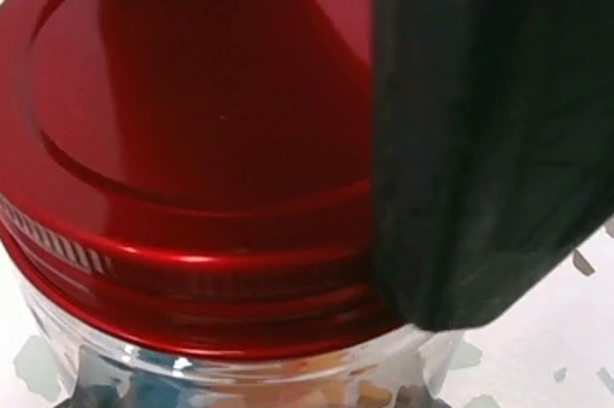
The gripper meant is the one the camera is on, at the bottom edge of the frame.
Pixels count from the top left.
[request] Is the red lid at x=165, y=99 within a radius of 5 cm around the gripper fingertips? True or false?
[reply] False
